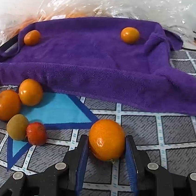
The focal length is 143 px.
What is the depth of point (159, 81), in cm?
13.1
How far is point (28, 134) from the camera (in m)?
0.12
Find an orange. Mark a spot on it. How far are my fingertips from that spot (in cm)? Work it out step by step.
Where the fingertips would meet: at (107, 142), depth ≈ 12.9 cm
Orange: at (107, 142), depth ≈ 10.1 cm
Forward = object depth − fingertip depth = 10.1 − 12.9 = -2.8 cm
Right of the fingertips ≈ 0.0 cm
Down from the fingertips ≈ -0.8 cm
Total distance = √(forward² + right² + down²) = √((-2.8)² + 0.0² + (-0.8)²) = 2.9 cm
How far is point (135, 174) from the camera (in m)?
0.07
